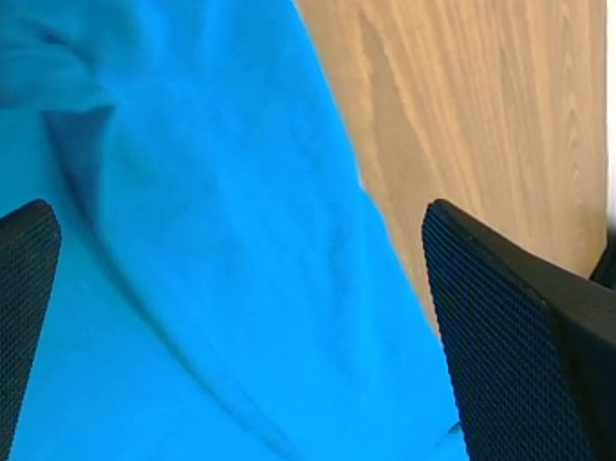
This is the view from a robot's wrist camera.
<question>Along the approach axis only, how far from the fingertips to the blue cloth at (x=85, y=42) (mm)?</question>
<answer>49</answer>
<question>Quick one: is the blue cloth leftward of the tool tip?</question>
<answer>yes</answer>
